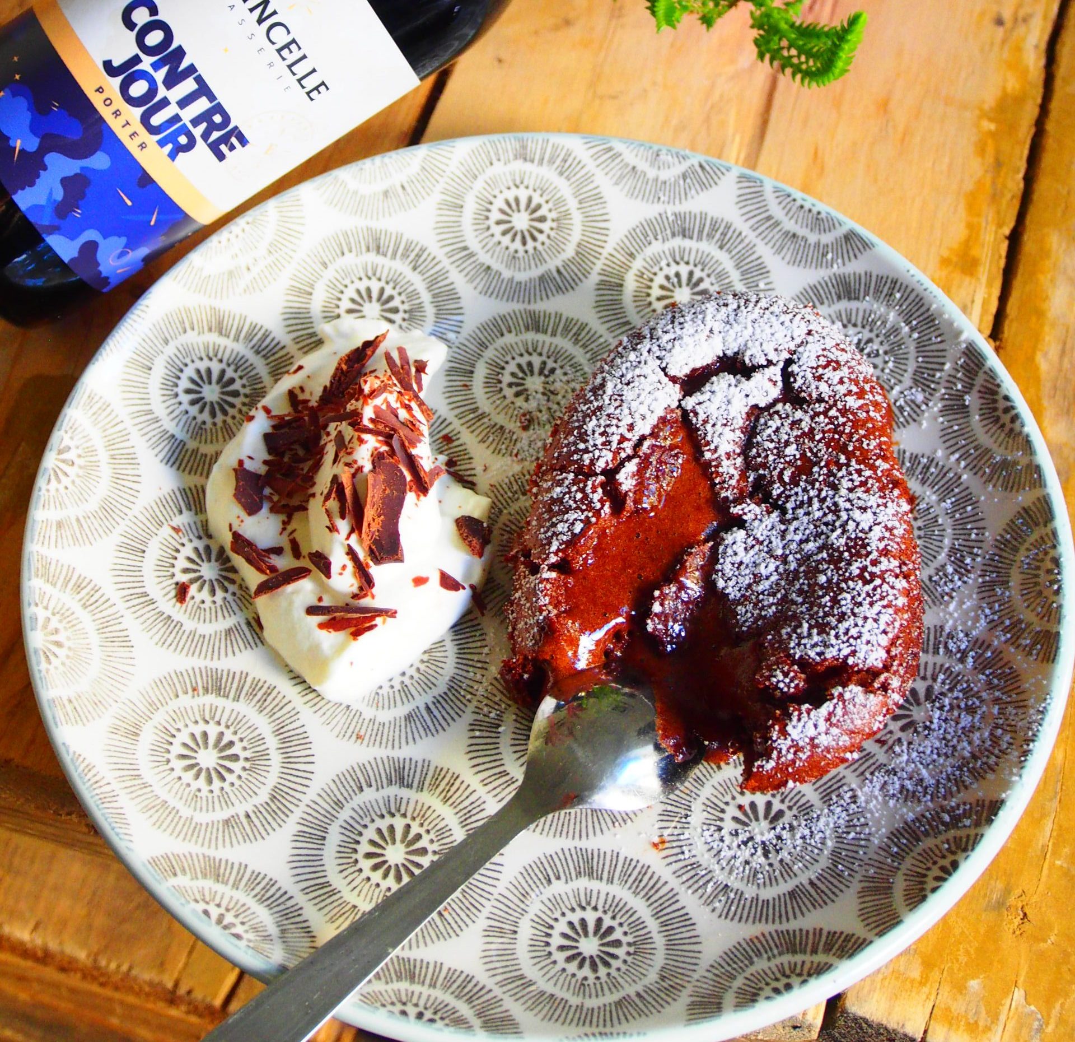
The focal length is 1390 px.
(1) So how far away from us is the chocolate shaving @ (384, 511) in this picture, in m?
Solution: Its depth is about 0.262 m.
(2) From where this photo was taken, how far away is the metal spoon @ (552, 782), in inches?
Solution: Depth: 10.1 in.
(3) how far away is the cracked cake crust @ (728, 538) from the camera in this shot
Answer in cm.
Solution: Estimated at 25.3 cm.
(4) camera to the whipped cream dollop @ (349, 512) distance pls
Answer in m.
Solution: Estimated at 0.261 m.
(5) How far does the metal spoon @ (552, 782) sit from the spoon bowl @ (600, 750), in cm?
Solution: roughly 1.0 cm
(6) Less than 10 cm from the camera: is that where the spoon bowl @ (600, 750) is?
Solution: no
